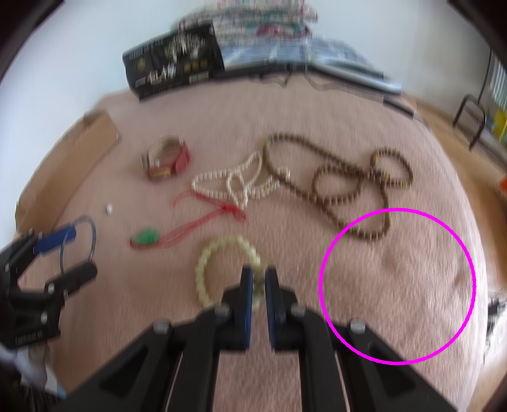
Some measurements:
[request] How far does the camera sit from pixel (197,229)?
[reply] About 162 mm
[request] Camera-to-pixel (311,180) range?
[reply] About 177 mm
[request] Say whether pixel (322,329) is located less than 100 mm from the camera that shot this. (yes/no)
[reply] Yes
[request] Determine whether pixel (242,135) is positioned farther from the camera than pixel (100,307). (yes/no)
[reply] Yes
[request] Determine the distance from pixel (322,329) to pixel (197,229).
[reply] About 130 mm
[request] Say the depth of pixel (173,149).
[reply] About 225 mm
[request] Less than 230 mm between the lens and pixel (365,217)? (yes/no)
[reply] Yes
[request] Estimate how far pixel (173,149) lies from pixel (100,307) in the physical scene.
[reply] About 204 mm
